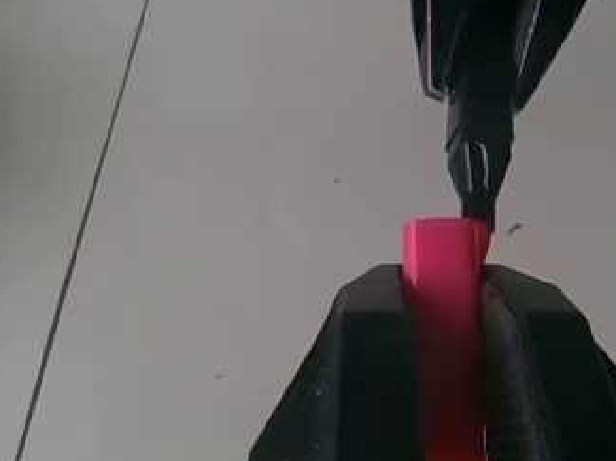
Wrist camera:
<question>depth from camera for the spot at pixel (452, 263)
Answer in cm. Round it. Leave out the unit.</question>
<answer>9</answer>
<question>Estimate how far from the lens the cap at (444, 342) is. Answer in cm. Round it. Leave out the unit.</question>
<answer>9</answer>
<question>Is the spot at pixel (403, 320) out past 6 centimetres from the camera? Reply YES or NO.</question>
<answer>YES</answer>
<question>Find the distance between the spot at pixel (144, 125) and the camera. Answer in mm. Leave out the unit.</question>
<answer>296</answer>
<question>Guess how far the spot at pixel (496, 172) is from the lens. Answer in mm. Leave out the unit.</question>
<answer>114</answer>
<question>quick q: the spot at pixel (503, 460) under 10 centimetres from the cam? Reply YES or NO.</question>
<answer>YES</answer>
